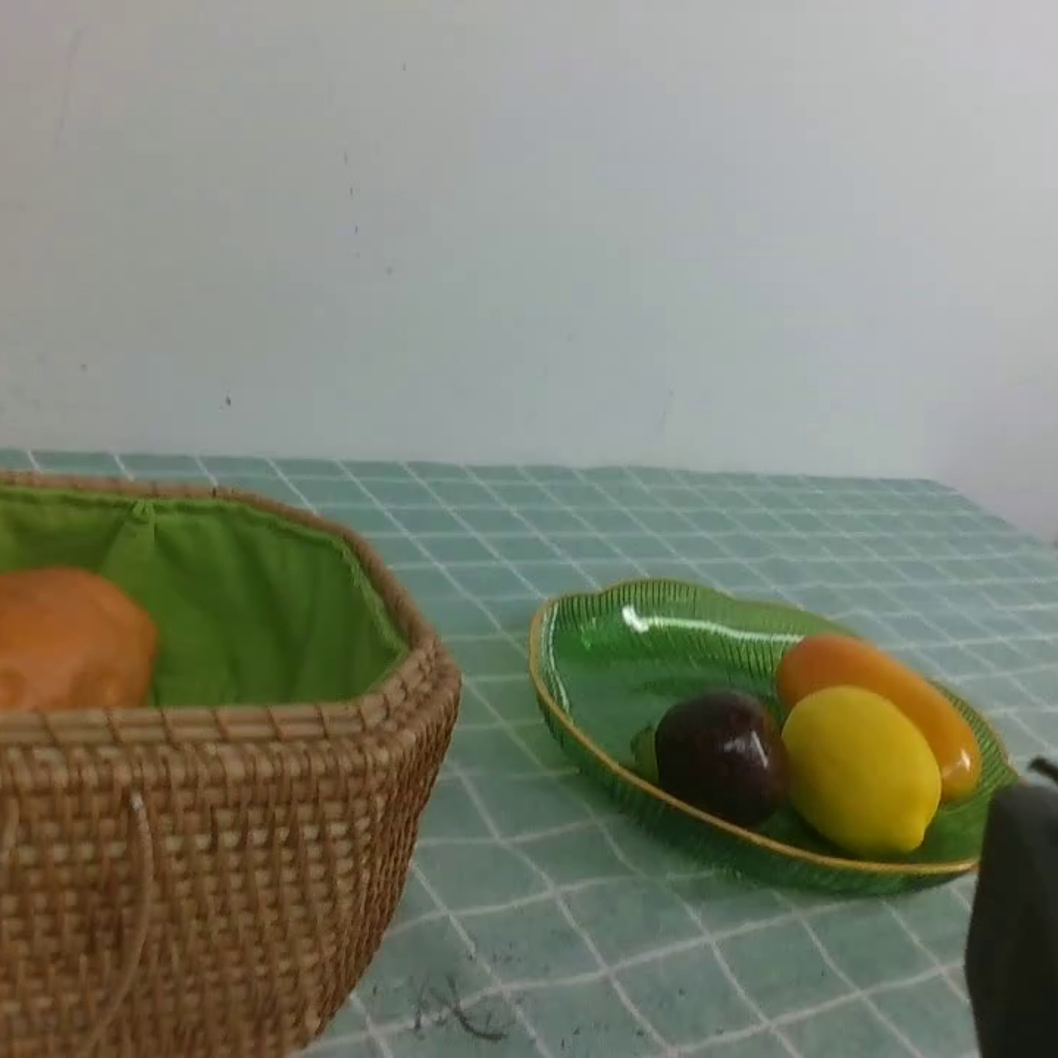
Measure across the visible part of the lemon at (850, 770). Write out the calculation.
Physical size ~ 6.2 cm
Edge pixels: (791, 770), (938, 770)
Apparent size = 938 - 791 = 147 px
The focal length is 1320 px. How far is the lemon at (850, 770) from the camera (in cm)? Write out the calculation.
Distance = focal length * physical size / apparent size = 1320 * 6.2 / 147 = 55.7 cm
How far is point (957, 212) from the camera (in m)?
1.044
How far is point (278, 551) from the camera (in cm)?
47.3
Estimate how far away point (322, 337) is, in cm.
83.0
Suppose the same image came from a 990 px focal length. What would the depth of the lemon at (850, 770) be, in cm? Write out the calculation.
Distance = focal length * physical size / apparent size = 990 * 6.2 / 147 = 41.8 cm
